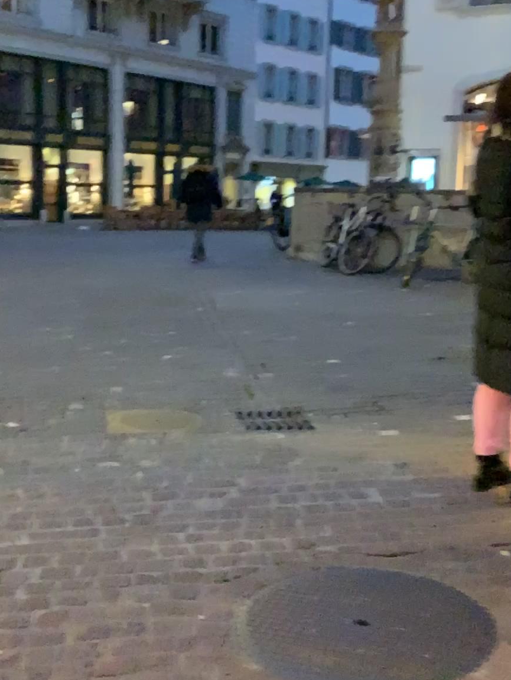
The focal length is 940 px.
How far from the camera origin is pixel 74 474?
3.94 m

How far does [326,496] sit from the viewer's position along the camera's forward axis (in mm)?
3698

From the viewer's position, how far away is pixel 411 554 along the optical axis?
3.13 meters

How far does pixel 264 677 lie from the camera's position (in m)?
2.39

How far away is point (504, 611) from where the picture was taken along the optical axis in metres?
2.71

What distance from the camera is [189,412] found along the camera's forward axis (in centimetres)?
487

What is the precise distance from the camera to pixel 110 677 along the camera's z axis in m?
2.39

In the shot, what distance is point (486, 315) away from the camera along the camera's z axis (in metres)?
3.53

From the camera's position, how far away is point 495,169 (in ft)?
11.2

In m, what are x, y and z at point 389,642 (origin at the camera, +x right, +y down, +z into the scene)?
(0.36, 0.81, 2.56)

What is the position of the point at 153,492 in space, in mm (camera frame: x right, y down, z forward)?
(-396, 595, 3739)
